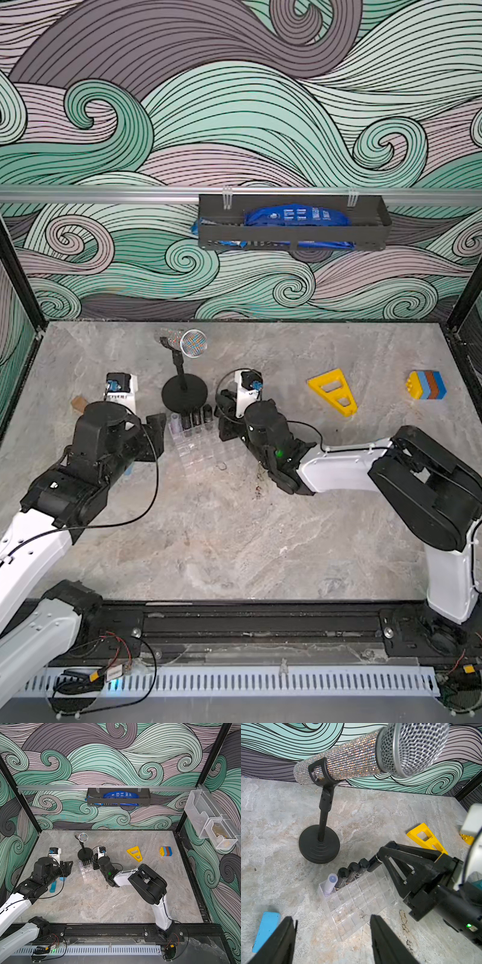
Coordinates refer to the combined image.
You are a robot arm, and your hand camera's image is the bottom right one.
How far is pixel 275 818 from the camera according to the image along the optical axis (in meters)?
0.35

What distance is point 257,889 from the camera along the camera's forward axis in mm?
245

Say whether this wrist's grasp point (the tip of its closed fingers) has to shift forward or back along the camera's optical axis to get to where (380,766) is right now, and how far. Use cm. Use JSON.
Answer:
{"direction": "forward", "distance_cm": 5.3}

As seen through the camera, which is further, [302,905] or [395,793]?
[395,793]

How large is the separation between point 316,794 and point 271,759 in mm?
176

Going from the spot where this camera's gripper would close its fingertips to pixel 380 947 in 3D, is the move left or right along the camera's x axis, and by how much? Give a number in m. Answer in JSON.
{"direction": "right", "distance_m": 0.030}

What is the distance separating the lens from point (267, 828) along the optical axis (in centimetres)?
32.2

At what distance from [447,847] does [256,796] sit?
2.167ft

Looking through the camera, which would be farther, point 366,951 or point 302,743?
point 302,743

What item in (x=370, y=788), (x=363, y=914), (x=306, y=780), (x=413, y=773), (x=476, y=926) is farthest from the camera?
(x=370, y=788)

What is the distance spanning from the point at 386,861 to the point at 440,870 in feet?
0.26

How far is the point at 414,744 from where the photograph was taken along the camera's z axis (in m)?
0.12

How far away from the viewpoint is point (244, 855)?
0.873 feet

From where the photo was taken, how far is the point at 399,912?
348mm

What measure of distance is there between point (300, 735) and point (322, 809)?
0.30m

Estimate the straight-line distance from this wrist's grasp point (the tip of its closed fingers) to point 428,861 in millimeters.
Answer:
166

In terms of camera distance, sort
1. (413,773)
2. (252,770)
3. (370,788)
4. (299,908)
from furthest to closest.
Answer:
(370,788)
(252,770)
(299,908)
(413,773)

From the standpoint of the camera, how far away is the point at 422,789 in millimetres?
737

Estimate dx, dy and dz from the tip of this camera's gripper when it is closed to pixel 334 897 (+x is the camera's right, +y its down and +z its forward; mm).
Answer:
(-39, 58, 196)

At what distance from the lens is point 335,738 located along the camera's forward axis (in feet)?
1.43

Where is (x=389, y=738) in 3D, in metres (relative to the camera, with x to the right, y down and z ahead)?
(0.022, -0.084, 0.125)

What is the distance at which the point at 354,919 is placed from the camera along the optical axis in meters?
0.29

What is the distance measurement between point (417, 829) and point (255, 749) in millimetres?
586

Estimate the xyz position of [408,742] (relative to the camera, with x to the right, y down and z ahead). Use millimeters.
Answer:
(35, -76, 120)

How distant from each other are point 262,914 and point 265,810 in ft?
0.89

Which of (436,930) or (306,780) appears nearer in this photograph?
(306,780)

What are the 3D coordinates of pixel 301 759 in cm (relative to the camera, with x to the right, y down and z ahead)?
(-20.5, -26.9, 43.3)
